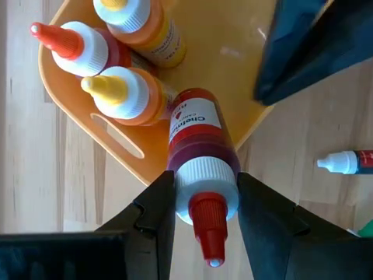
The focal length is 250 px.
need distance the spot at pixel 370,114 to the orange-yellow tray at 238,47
4.6 in.
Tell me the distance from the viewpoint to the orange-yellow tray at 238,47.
8.2 in.
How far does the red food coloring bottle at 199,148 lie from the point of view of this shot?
4.3 in.
